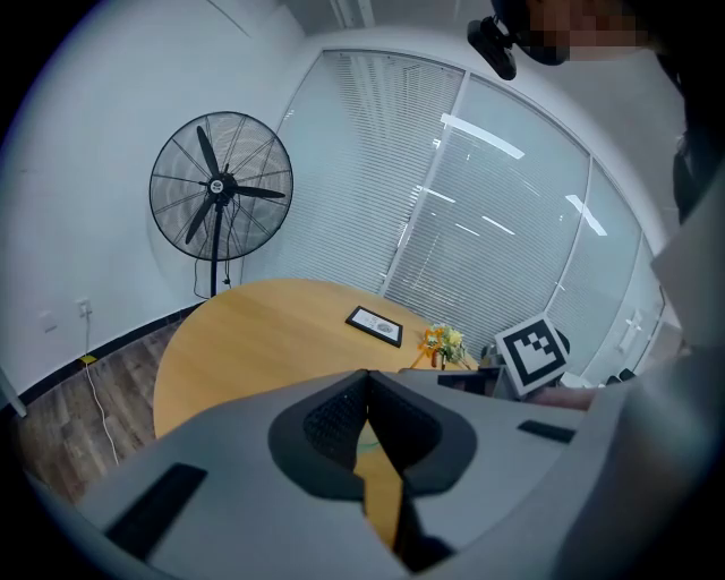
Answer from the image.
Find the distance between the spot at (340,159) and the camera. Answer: 0.874 m
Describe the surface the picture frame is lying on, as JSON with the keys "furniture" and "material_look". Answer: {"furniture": "table", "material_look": "light wood"}
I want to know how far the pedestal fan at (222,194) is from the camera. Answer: 0.645 m
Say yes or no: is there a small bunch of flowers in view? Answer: Yes, there is.
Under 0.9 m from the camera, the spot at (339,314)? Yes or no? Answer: yes
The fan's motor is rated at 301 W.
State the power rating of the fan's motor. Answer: 301 W
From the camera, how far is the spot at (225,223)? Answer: 0.790 m
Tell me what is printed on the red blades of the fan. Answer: The fan's blades are black, not red, and no printing is visible on them.
